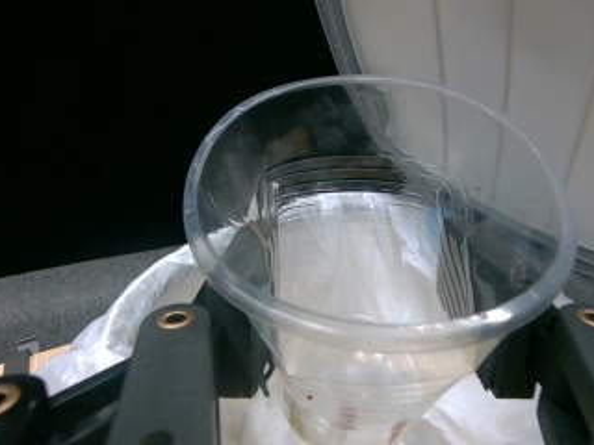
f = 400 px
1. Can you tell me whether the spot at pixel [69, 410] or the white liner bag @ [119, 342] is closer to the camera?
the spot at pixel [69, 410]
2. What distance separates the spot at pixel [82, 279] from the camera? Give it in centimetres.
roughly 132.8 cm
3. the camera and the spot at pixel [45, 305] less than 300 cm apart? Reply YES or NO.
YES
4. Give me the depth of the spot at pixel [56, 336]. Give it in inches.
roughly 45.8 in
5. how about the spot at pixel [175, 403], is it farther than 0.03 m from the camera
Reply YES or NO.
YES
